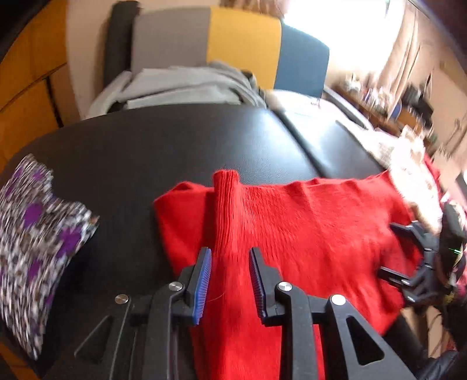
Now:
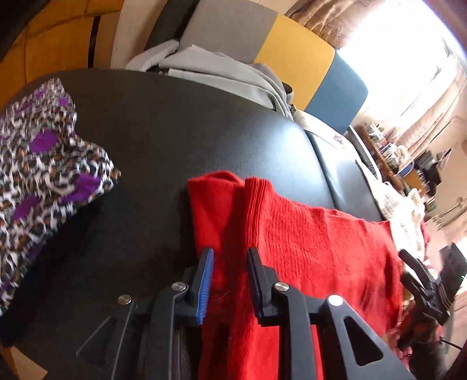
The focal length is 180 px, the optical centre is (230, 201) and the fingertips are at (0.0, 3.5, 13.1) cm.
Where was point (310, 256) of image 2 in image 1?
[290, 235]
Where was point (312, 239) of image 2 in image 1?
[291, 216]
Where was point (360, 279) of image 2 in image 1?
[364, 243]
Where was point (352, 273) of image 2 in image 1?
[350, 240]
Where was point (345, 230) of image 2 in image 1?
[331, 196]
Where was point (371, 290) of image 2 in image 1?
[382, 251]
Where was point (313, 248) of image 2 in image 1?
[294, 226]
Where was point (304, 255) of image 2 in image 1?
[283, 235]
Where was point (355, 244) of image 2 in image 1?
[347, 207]
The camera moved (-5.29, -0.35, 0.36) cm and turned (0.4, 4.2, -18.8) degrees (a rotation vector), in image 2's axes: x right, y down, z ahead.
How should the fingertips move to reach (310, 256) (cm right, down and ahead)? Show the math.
Same point in image 1: (290, 235)
Lens distortion: too large to triangulate
Depth: about 15.5 cm
Right of the camera: about 7.7 cm
Down from the camera: about 5.3 cm
Offset = (right, down, depth) - fingertips = (7.7, 5.3, 15.5) - (0.0, 3.5, 13.1) = (7.7, 1.8, 2.4) cm
Between the fingers? no
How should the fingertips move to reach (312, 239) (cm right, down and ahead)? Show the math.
Same point in image 1: (291, 216)
Lens distortion: too large to triangulate
Depth: about 16.8 cm
Right of the camera: about 8.5 cm
Down from the camera: about 3.9 cm
Offset = (right, down, depth) - fingertips = (8.5, 3.9, 16.8) - (0.0, 3.5, 13.1) = (8.5, 0.4, 3.7) cm
Between the fingers? no
